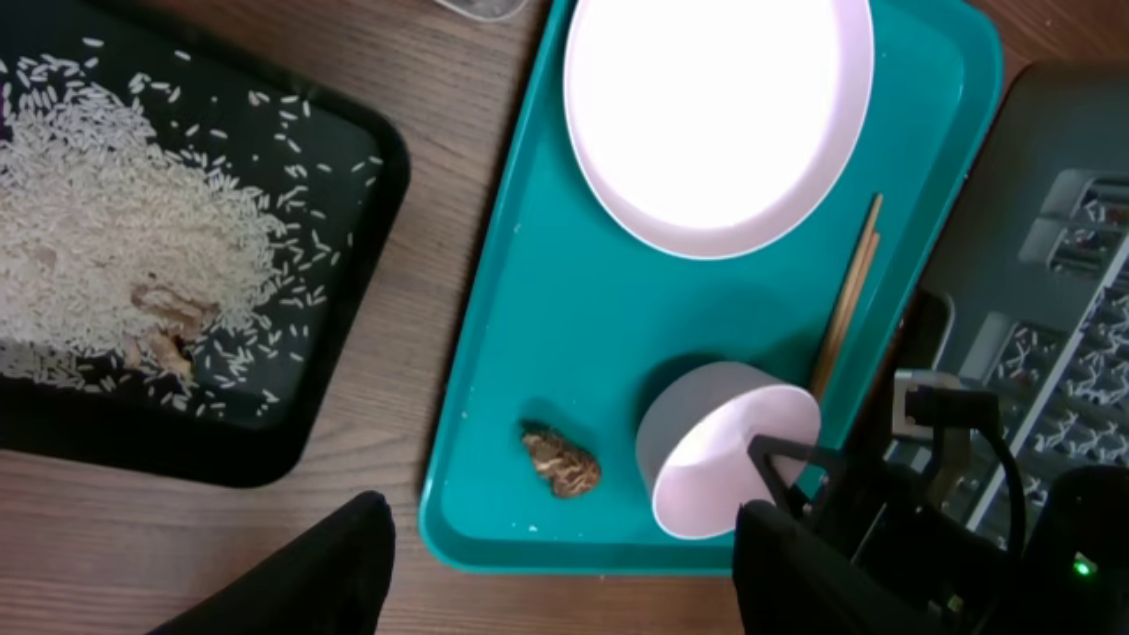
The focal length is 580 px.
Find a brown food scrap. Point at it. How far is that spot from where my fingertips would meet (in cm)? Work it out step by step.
Where the fingertips would meet: at (560, 521), depth ≈ 9.5 cm
Brown food scrap: at (567, 464), depth ≈ 33.9 cm
Forward = object depth - fingertip depth = 33.9 - 9.5 = 24.4 cm
Right of the fingertips ≈ 0.1 cm
Down from the fingertips ≈ 5.3 cm
Distance = √(forward² + right² + down²) = √(24.4² + 0.1² + 5.3²) = 25.0 cm
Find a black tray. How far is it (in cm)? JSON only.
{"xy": [233, 448], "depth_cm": 28.9}
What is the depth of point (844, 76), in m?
0.330
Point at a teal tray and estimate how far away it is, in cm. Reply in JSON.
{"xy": [597, 314], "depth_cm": 34.2}
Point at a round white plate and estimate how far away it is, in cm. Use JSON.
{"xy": [718, 85], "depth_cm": 31.5}
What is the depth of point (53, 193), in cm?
23.5
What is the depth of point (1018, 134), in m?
0.376
